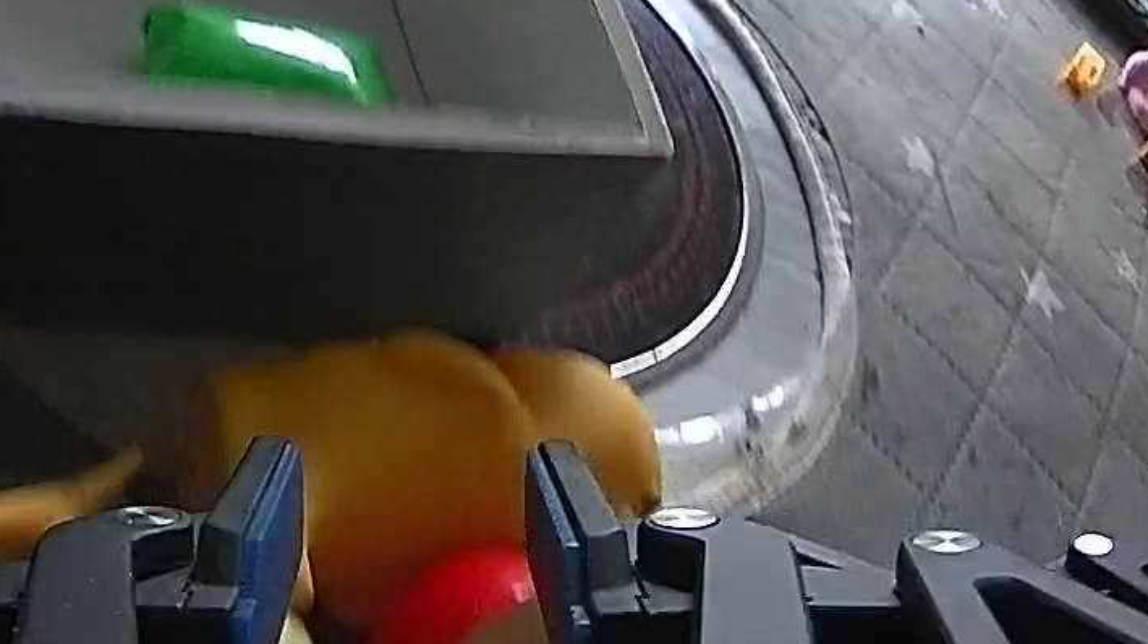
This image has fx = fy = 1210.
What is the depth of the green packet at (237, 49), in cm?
29.2
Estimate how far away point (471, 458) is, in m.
0.209
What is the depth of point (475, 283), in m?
0.260
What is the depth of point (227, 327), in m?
0.249
